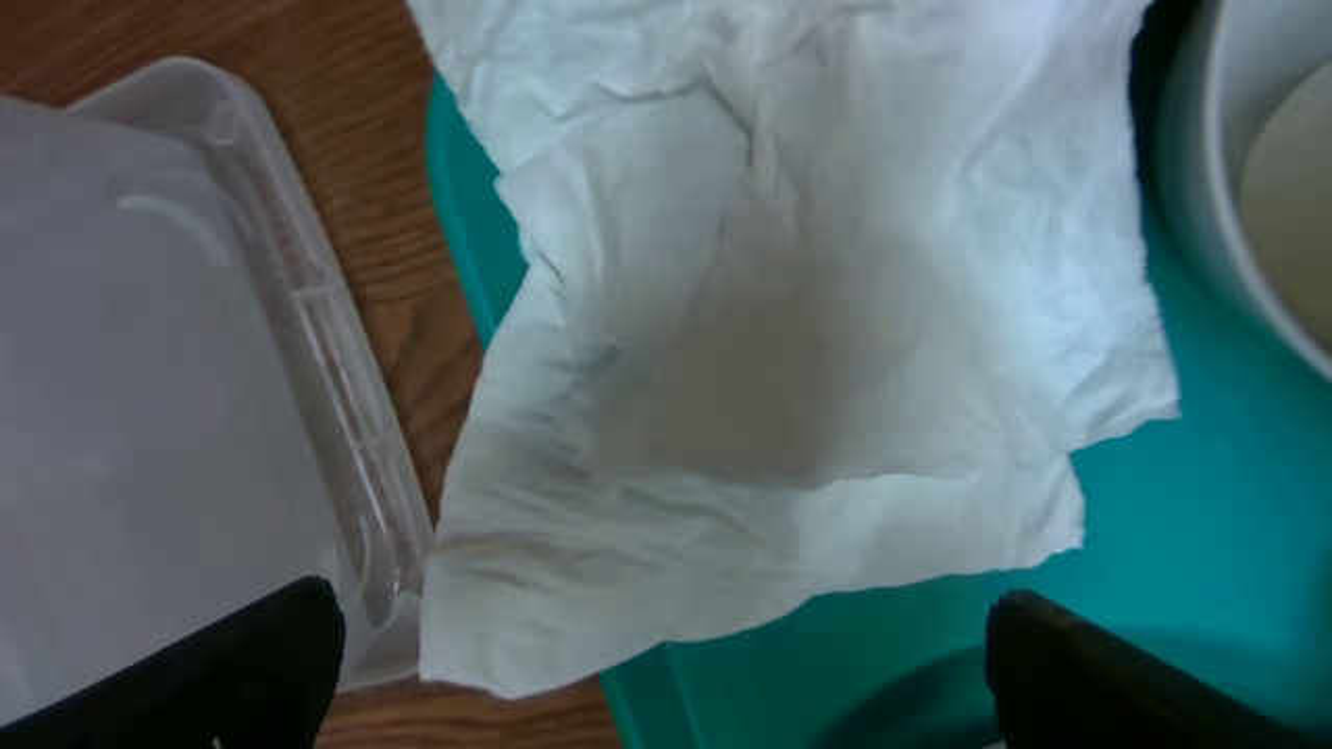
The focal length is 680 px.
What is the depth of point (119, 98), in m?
0.195
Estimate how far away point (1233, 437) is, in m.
0.154
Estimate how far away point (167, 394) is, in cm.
22.0
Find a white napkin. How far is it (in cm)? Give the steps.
Location: (825, 475)
Edge pixels: (489, 348), (1161, 337)
Apparent span = sqrt((1161 - 489)^2 + (348 - 337)^2) = 672 px
Physical span: about 14.9 cm
Distance = focal length * physical span / apparent span = 680 * 14.9 / 672 = 15.1 cm
